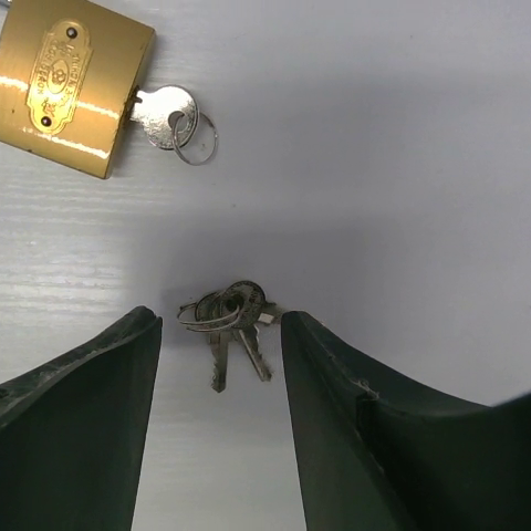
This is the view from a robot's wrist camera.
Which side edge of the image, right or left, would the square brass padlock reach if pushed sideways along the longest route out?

right

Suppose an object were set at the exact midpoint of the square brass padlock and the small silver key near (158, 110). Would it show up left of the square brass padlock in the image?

no

